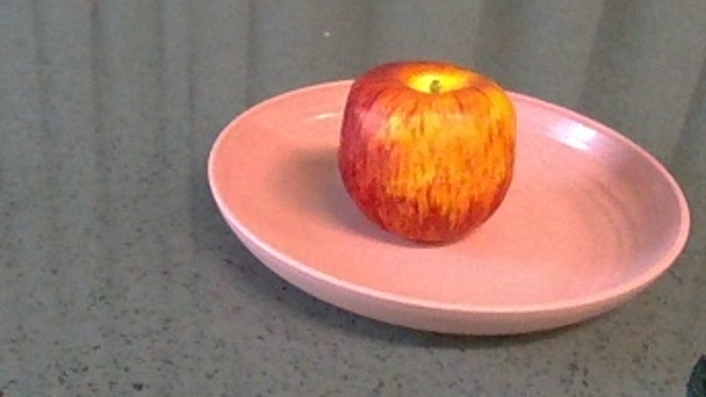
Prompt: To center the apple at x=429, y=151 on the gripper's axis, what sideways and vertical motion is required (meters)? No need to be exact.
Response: The sideways and vertical offset from the gripper's axis to the apple at x=429, y=151 is 0.06 m to the right and 0.07 m down.

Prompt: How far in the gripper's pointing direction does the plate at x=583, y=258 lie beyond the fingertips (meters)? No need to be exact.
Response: Something like 0.19 m.

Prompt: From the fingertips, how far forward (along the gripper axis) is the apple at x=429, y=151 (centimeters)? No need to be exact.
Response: 19 cm ahead.

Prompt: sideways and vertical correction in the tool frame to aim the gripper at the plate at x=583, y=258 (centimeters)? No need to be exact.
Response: Move the gripper 12 cm to the right and 12 cm down.

